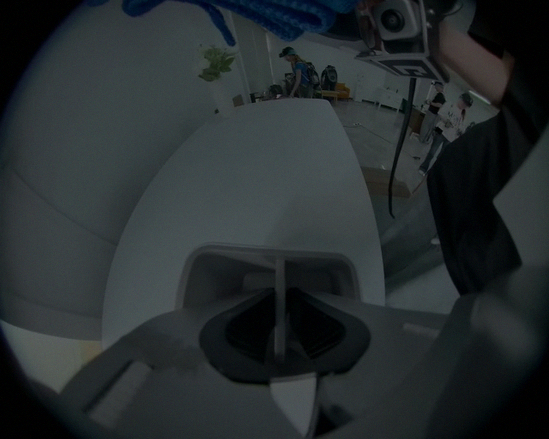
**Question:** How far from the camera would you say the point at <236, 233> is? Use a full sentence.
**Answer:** The distance from the camera to the point at <236, 233> is 20.4 cm.

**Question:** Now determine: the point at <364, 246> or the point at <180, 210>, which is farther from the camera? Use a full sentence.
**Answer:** When the point at <364, 246> and the point at <180, 210> are compared by camera distance, the farther is the point at <180, 210>.

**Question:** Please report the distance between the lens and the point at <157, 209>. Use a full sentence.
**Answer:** The estimated depth of the point at <157, 209> from the camera is 26.5 cm.

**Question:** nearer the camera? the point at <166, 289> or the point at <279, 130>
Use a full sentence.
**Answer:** Of the two, the point at <166, 289> and the point at <279, 130>, the one nearest the camera is the point at <166, 289>.

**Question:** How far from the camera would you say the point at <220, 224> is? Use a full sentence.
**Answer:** The point at <220, 224> lies at roughly 21.6 cm from the camera.

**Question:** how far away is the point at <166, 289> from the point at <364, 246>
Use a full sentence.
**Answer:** In the real scene, the point at <364, 246> and the point at <166, 289> are separated by 33.4 cm, point to point.

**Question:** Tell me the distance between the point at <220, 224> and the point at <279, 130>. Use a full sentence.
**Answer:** In the real scene, the point at <220, 224> and the point at <279, 130> are separated by 32.9 cm, point to point.

